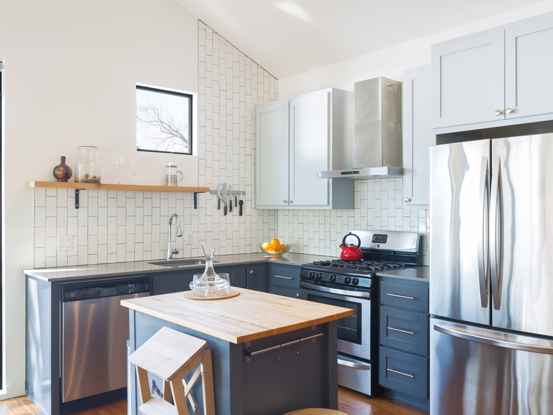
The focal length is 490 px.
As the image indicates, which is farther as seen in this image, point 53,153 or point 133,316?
point 53,153

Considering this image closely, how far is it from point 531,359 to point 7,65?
3948 millimetres

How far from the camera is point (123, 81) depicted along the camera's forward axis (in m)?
4.21

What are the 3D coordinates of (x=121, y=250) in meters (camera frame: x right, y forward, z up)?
(-1.33, 4.20, -0.37)

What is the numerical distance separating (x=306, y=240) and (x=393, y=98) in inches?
68.1

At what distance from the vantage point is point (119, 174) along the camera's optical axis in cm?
415

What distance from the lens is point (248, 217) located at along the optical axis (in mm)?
5096

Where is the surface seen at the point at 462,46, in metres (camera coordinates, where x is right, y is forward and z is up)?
(1.14, 2.95, 0.98)

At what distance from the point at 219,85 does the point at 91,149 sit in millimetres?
1521

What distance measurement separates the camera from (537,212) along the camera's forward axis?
2.48m

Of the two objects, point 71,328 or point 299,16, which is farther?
point 299,16

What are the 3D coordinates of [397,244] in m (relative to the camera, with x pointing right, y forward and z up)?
(1.01, 4.02, -0.31)

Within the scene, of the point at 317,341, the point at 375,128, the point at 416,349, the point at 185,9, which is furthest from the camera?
the point at 185,9

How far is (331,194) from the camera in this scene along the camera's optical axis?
4.26m

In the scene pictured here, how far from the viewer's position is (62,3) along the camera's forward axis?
12.7 ft

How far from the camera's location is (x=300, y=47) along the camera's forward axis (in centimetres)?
460

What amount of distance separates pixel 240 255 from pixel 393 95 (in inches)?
84.8

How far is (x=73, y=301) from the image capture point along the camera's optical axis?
3.34 metres

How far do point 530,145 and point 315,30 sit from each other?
2.38 metres

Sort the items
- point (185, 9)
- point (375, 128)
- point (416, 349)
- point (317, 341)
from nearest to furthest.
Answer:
point (317, 341)
point (416, 349)
point (375, 128)
point (185, 9)

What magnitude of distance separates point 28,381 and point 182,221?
1.78m

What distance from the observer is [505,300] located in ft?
8.51
